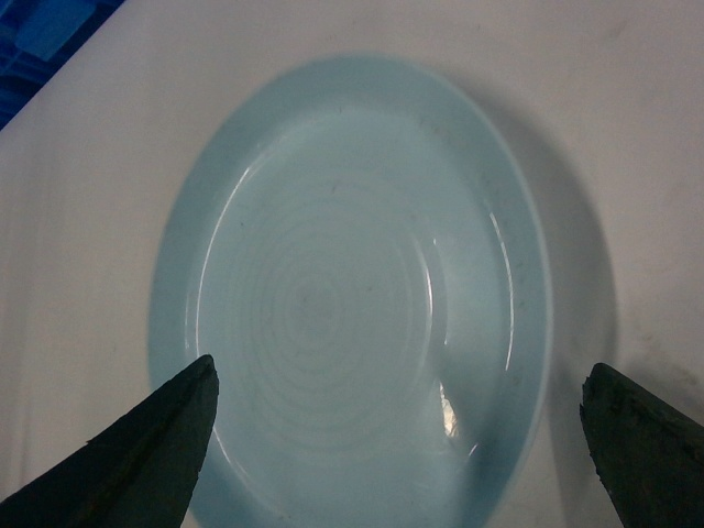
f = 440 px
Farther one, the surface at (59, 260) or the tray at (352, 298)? the surface at (59, 260)
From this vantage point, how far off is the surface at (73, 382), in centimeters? 30.8 cm
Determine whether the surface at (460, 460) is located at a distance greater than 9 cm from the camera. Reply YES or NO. YES
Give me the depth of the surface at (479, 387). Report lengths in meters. 0.127 m
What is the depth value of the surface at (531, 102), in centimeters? 12.9 cm
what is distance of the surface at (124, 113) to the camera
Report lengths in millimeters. 310 mm
